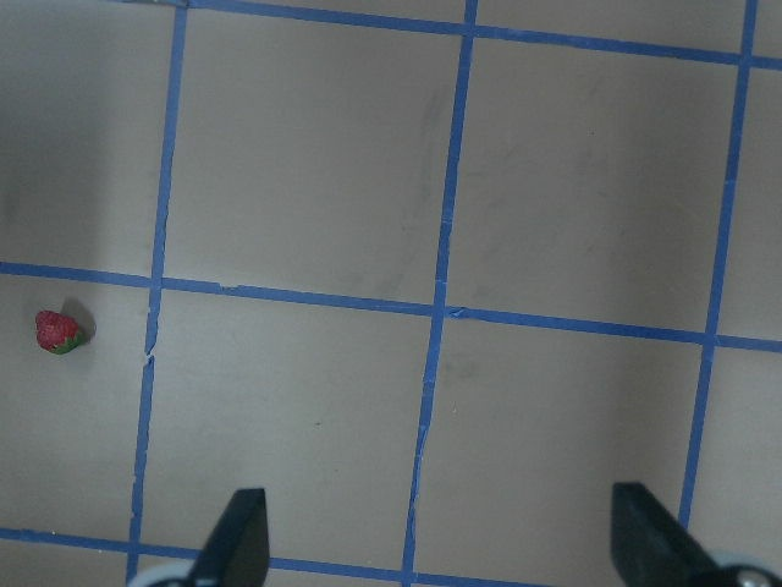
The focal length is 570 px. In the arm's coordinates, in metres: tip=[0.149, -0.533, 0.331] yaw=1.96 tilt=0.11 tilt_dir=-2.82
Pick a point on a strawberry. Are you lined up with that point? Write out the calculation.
Strawberry: at (58, 330)
Going straight down, the gripper lands at: (409, 365)
Offset right in the image ≈ -0.285 m
Offset up in the image ≈ 0.039 m
Image right, in the arm's axes = (cos(yaw), sin(yaw)) = (cos(1.96), sin(1.96)) = (-0.379, 0.925)
Image up, in the arm's axes = (-sin(yaw), cos(yaw)) = (-0.925, -0.379)
Move = offset right × image right + offset up × image up = -0.285 × (-0.379, 0.925) + 0.039 × (-0.925, -0.379) = (0.072, -0.278) m
Goal = tip + move = (0.149, -0.533) + (0.072, -0.278) = (0.221, -0.811) m
Distance to move = √(0.072² + (-0.278)²) = 0.287 m
Lined up (within 0.02 m)? 0.287 ≥ 0.02, so no
